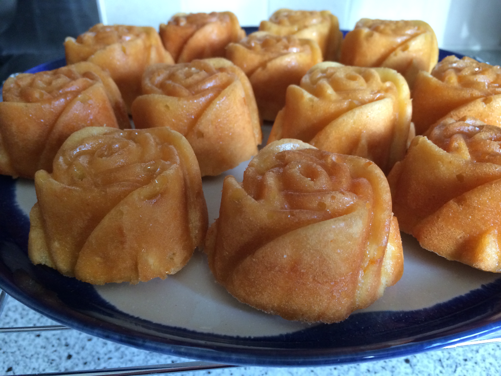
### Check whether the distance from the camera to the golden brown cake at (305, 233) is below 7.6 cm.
no

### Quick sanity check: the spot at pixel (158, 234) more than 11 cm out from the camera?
yes

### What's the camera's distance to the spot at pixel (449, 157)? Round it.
Maybe 21 cm.

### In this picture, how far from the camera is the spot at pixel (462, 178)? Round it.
Roughly 21 cm from the viewpoint.

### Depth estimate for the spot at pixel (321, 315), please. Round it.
About 19 cm from the camera.

